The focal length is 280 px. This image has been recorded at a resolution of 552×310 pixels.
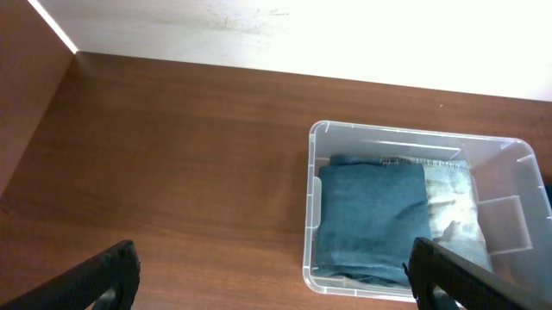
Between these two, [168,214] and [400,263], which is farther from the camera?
[168,214]

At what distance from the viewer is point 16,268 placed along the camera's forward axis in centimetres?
51.4

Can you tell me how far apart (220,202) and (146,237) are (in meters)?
0.155

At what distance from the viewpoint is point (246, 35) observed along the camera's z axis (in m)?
0.611

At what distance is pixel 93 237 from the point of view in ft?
1.766

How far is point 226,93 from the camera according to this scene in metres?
0.676

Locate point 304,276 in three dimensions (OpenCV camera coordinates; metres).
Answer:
(0.038, 0.173, 0.398)

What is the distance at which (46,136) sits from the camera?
2.038 ft

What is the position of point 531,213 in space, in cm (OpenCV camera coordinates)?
(42.6, 9.7, 46.5)

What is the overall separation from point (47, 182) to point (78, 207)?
0.311 feet

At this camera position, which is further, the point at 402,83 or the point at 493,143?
the point at 402,83

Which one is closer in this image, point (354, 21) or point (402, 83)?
point (354, 21)

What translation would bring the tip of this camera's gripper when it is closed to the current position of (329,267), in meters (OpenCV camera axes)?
(0.084, 0.145, 0.352)

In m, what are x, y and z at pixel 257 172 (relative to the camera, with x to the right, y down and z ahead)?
(-0.044, 0.036, 0.599)

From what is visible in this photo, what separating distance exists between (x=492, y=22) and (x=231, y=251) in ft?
2.115

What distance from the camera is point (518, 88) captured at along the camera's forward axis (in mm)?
658

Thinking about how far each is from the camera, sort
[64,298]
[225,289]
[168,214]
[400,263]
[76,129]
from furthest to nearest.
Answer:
[76,129] > [168,214] > [225,289] > [400,263] > [64,298]

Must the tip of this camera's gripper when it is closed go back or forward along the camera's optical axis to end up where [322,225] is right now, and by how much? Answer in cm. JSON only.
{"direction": "forward", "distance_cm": 38.3}

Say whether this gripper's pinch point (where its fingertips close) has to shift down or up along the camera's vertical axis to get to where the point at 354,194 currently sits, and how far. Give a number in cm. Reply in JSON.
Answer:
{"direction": "down", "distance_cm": 3.5}

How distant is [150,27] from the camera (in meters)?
0.621

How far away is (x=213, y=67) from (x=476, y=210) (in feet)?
2.150

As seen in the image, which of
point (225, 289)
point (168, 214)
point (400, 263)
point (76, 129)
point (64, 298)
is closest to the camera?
point (64, 298)

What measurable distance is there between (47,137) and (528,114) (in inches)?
44.26

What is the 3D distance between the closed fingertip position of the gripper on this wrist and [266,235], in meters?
0.469

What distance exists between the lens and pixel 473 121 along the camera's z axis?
25.98 inches

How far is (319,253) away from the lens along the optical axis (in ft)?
1.507

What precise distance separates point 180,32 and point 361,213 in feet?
1.774
